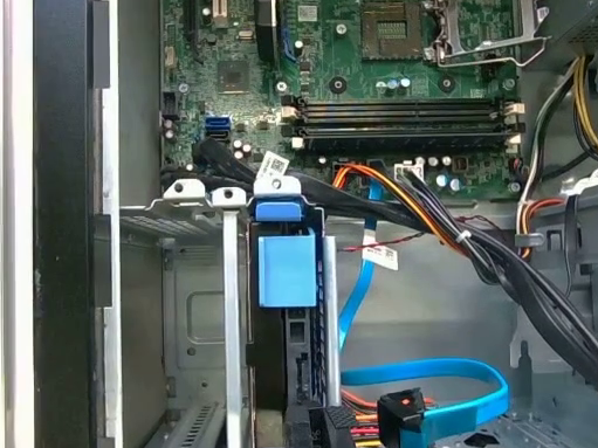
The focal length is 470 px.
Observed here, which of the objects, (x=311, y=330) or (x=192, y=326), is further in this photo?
(x=192, y=326)

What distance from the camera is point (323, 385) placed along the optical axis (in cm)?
17.5

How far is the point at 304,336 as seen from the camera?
0.173 m

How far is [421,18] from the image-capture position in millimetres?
329

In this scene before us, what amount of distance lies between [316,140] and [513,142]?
12.7 centimetres

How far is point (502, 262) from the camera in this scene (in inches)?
9.98

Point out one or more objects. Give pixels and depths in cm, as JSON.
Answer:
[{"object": "disk", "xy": [288, 271], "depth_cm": 16.9}]

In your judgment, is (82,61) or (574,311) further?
(574,311)

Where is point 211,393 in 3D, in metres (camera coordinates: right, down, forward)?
(-0.060, 0.117, 0.311)

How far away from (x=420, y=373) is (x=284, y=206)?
0.099 m

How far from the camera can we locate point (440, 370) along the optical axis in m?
0.198

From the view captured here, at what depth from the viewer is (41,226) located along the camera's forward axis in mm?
151

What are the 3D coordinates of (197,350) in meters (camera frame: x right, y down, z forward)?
(-0.070, 0.087, 0.315)

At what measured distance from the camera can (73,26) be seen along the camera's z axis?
0.157 metres

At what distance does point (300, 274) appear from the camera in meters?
0.170

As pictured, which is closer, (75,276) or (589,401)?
(75,276)

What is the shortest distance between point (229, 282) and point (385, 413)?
7.0 cm

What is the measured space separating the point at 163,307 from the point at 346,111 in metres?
0.182
